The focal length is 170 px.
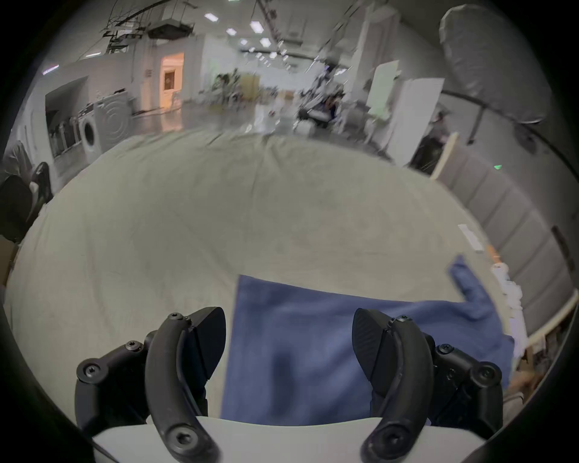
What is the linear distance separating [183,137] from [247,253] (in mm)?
603

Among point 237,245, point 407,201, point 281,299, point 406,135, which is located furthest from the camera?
point 406,135

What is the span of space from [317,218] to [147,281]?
11.58 inches

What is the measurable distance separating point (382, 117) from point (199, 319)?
3.941 metres

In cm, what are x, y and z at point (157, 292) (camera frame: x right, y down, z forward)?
(-16.2, 7.4, 16.2)

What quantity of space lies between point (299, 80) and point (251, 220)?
7.142 m

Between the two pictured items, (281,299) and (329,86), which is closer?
(281,299)

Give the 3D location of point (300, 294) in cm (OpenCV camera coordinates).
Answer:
(1.3, 7.5, 19.9)

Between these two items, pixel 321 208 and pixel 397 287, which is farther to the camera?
pixel 321 208

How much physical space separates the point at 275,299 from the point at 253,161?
15.12 inches

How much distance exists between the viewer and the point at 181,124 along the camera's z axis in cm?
235.5

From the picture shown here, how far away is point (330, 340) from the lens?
0.164m

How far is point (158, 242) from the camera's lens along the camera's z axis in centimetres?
21.0

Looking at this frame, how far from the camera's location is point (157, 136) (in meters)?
0.522

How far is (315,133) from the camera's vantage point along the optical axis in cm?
292.4

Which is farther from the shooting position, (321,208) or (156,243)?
(321,208)

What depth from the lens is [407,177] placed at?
70.9cm

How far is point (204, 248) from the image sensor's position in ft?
0.735

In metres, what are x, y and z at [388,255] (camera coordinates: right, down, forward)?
(0.186, 0.044, 0.289)

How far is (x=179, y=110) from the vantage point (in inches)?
133.73

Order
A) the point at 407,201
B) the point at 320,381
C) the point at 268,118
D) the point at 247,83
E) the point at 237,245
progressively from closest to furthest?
the point at 320,381 → the point at 237,245 → the point at 407,201 → the point at 268,118 → the point at 247,83

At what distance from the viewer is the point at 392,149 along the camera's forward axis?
257.6 centimetres

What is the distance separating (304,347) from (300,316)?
0.118 feet
